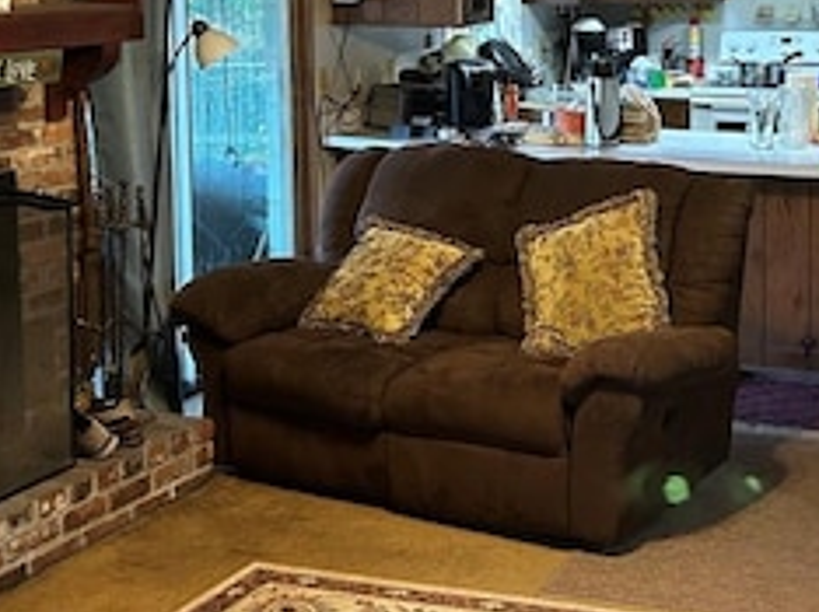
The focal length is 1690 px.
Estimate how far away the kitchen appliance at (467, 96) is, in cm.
659.8
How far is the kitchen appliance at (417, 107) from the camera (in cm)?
660.5
